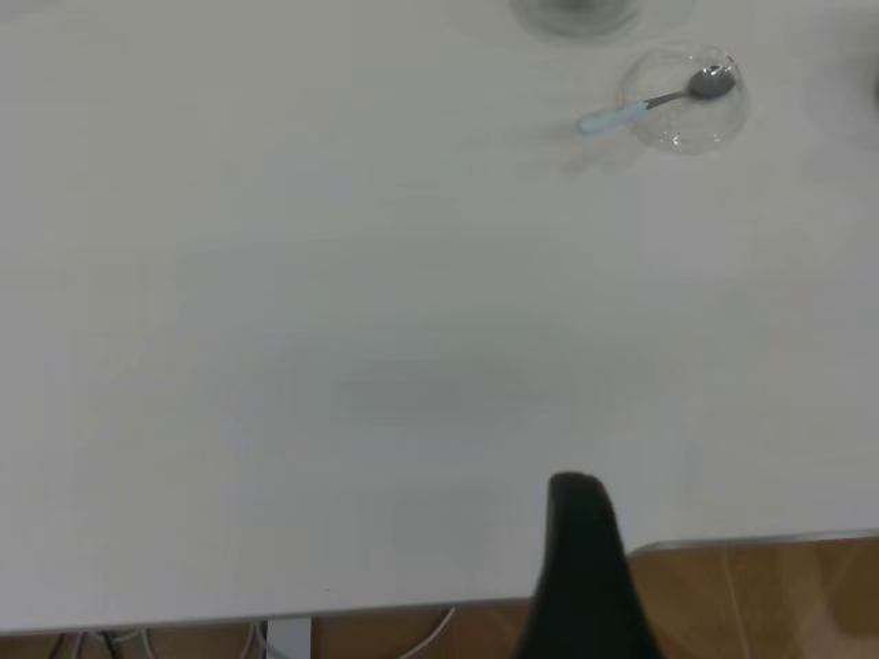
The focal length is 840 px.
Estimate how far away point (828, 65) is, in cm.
60.7
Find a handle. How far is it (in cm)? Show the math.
Location: (596, 122)
Endpoints: (580, 127), (647, 106)
Size in pixels = √((647 − 580)² + (127 − 106)²) = 70 px
True size ≈ 4.8 cm
Distance = focal length × true size / size in pixels = 840 × 4.8 / 70 = 57.6 cm
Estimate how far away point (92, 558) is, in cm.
45.5
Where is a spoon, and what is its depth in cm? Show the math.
Location: (709, 83)
Endpoints: (584, 133), (731, 75)
Size in pixels = √((731 − 584)² + (133 − 75)²) = 158 px
True size ≈ 11.6 cm
Distance = focal length × true size / size in pixels = 840 × 11.6 / 158 = 61.7 cm
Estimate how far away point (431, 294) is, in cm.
52.5
